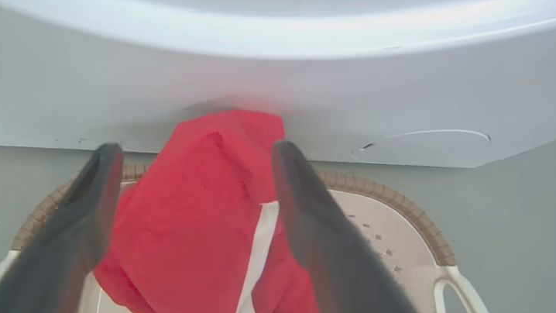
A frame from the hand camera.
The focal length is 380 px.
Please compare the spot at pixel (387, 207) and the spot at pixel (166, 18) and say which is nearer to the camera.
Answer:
The spot at pixel (166, 18) is closest.
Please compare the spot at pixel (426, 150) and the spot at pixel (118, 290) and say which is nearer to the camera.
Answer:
The spot at pixel (118, 290) is closest.
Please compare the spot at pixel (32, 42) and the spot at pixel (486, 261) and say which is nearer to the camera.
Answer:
The spot at pixel (32, 42) is closest.
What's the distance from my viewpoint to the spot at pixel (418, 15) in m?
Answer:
0.214m.
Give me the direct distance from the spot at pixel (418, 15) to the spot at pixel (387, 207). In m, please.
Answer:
About 0.141m apart.
